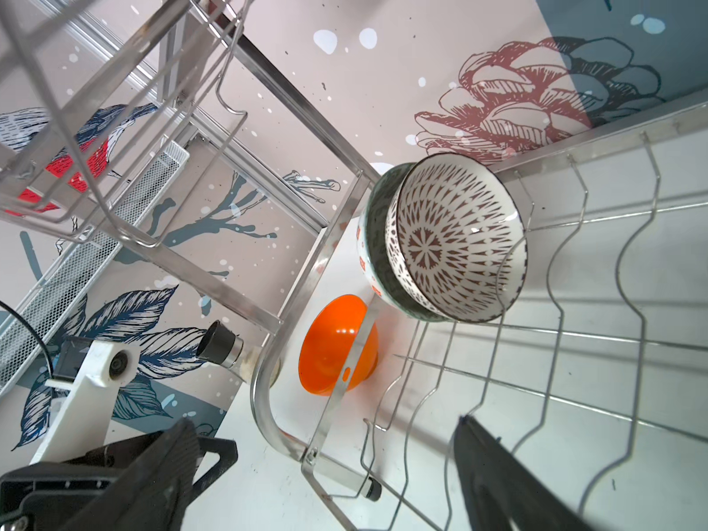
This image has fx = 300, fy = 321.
- From where the camera stands, is point (480, 31) or point (194, 224) closer?
= point (480, 31)
- Estimate the distance between the camera and point (674, 215). [cm] Leave out the unit.
= 22.9
- whats closer to the camera point (405, 52) or point (474, 194)
= point (474, 194)
- Which sits closer to the camera, point (482, 344) or point (68, 481), in this frame?
= point (68, 481)
- What distance is there between point (68, 481) and point (480, 31) (cm)? Leave out the unit.
= 46.9
